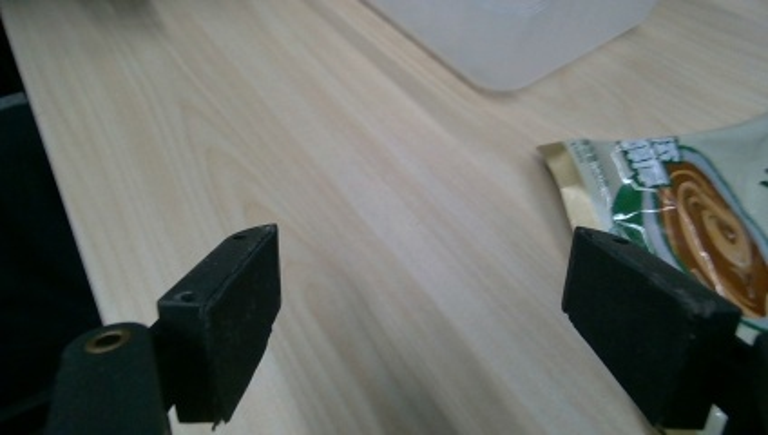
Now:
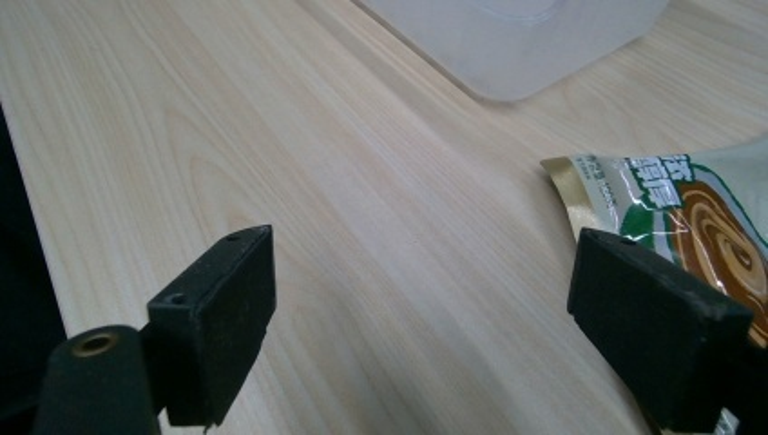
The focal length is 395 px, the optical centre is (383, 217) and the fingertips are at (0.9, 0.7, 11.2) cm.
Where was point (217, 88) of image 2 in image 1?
[230, 84]
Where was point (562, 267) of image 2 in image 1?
[557, 245]
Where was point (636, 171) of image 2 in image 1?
[626, 153]
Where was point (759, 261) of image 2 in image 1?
[743, 236]
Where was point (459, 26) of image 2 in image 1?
[457, 20]
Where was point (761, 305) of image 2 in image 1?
[743, 276]
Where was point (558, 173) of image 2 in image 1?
[553, 157]
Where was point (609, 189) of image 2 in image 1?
[601, 171]
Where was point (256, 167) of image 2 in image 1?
[268, 157]
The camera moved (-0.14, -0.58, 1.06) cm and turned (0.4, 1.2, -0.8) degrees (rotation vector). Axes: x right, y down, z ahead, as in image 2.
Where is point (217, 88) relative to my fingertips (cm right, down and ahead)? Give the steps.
Match in image 1: (230, 84)
Lens distortion: small
With the camera's turn undone = (230, 84) rotated by (-0.4, -1.2, 0.8) degrees = (223, 84)
Disparity in x = 223 − 217 = 6 px, too small to triangulate
Depth ≈ 21.4 cm
Right of the camera = (x − centre x) × depth / focal length = (217 − 383) × 21.4 / 395 = -9.0 cm
Down from the camera = (y − centre y) × depth / focal length = (88 − 217) × 21.4 / 395 = -7.0 cm
Offset = (right, down, depth) − fingertips = (-9.0, -7.0, 21.4) − (0.9, 0.7, 11.2) = (-9.9, -7.7, 10.2) cm
Would the fingertips close on that exact spot? no
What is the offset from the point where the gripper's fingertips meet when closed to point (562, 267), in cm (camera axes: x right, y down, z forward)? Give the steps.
Match in image 1: (557, 245)
Lens distortion: small
With the camera's turn undone = (557, 245) rotated by (-0.4, -1.2, 0.8) degrees = (547, 250)
Disparity in y = 250 − 267 = -17 px
Pixels from centre = 250 − 217 = 33 px
Depth = (focal length × move down − pixels from centre × move ahead) / disparity = (395 × (-0.58) − 33 × 1.06) / (-17) = (-229.1 − 34.98) / (-17) = -264.08 / (-17) = 15.5 cm
Right of the camera = (x − centre x) × depth / focal length = (562 − 383) × 15.5 / 395 = 7.0 cm
Down from the camera = (y − centre y) × depth / focal length = (267 − 217) × 15.5 / 395 = 2.0 cm
Offset = (right, down, depth) − fingertips = (7.0, 2.0, 15.5) − (0.9, 0.7, 11.2) = (6.1, 1.3, 4.3) cm
Would the fingertips close on that exact spot? no
